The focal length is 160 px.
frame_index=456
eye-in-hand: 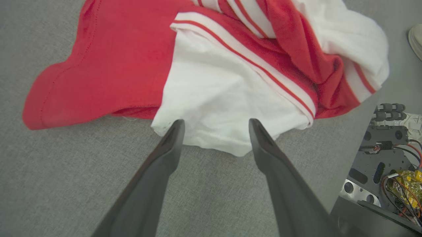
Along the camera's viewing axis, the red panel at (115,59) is 0.14 metres out.
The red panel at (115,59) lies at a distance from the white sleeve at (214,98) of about 0.10 metres.
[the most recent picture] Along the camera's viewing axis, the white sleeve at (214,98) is 0.13 metres out.
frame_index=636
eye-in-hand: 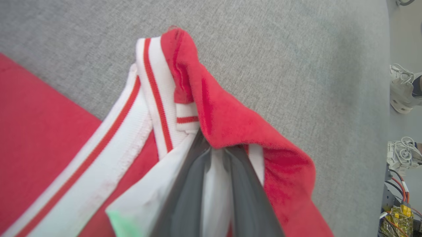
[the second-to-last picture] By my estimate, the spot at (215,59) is 0.13 metres from the camera.
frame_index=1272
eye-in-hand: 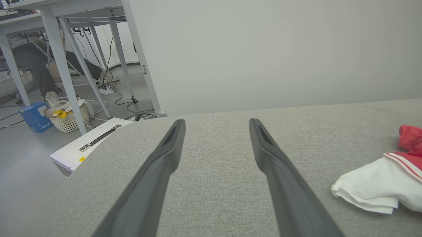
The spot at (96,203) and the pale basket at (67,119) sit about 1.06 metres from each other.
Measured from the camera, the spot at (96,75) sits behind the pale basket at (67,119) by 0.80 metres.
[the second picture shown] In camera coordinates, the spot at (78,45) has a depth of 0.08 metres.
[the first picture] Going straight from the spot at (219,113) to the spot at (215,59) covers 0.04 metres.
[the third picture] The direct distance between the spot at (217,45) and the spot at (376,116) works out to 0.45 metres.
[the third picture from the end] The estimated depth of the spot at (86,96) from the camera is 0.12 metres.
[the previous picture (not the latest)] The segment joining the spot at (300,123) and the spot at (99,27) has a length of 0.14 metres.
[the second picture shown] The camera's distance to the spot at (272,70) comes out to 0.12 metres.
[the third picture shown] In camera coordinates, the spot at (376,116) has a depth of 0.32 metres.
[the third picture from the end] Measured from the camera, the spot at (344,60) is 0.13 metres away.
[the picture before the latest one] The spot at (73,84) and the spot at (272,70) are 0.12 metres apart.
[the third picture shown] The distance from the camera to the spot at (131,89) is 1.40 metres.
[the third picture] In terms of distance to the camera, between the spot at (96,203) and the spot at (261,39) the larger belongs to the spot at (261,39).
